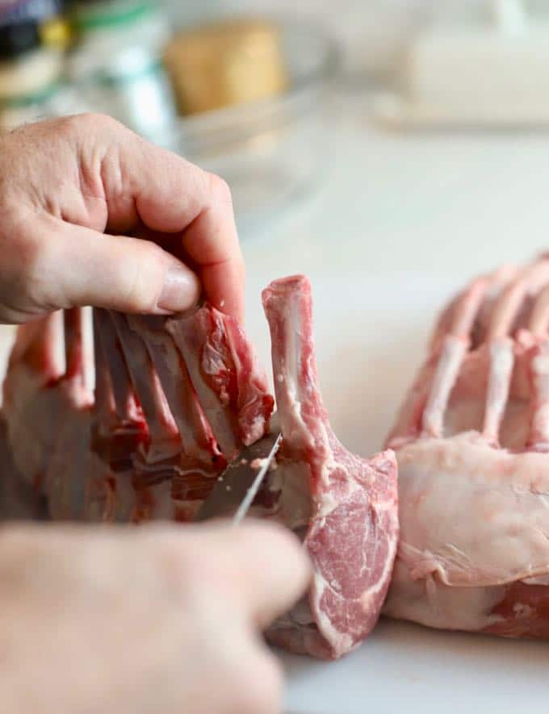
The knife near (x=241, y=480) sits 57.5 centimeters from the camera.
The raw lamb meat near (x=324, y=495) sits 58.6 centimeters from the camera.
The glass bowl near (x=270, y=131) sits 101.0 centimeters from the camera.
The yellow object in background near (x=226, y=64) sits 107.0 centimeters from the camera.
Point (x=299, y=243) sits 95.9 centimeters from the camera.
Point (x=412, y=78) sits 110.8 centimeters from the camera.
